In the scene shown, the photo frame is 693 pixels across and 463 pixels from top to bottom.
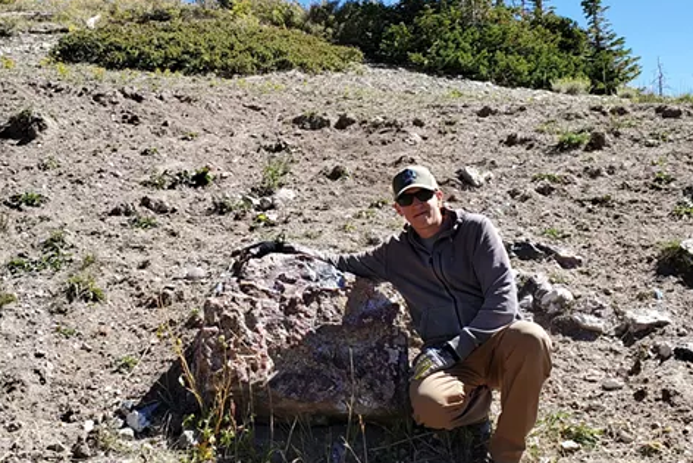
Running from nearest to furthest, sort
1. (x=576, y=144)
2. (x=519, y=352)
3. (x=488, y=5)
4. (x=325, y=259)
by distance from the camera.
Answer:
1. (x=519, y=352)
2. (x=325, y=259)
3. (x=576, y=144)
4. (x=488, y=5)

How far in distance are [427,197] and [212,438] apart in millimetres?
1770

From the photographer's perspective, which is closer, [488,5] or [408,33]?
[408,33]

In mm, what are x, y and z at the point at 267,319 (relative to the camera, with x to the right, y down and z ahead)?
(-472, 527, 4319)

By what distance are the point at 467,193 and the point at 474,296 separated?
311cm

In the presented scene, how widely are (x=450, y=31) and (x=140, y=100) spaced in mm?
11234

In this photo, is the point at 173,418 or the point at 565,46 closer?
the point at 173,418

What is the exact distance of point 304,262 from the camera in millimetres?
4613

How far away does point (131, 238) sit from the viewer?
6.09 metres

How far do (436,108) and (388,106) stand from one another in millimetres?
679

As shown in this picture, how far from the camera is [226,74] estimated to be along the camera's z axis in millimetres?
12586

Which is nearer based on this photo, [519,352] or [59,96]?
[519,352]

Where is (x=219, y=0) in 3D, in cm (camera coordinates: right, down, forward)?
(-395, -716, 2217)

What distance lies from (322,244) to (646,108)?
5403 mm

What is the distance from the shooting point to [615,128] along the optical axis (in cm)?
832

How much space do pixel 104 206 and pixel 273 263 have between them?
274 cm

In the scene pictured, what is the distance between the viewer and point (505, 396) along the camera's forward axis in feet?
12.7

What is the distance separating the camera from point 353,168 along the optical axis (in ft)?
25.6

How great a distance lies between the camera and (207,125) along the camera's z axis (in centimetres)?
892

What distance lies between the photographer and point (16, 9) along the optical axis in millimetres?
17495

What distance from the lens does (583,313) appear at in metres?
5.13

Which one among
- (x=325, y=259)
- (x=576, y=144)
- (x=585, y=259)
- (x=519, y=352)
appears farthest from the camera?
(x=576, y=144)

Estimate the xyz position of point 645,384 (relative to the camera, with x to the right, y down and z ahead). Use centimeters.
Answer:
(181, 93, 453)
